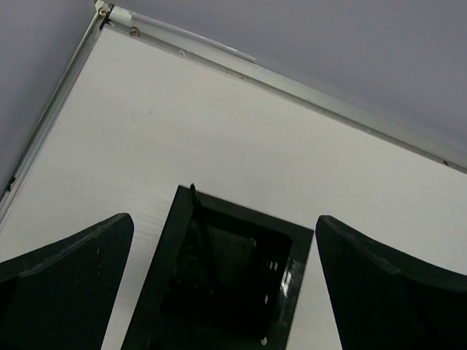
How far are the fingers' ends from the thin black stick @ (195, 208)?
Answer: Around 3.0 inches.
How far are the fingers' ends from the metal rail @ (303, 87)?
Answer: Around 12.6 inches.
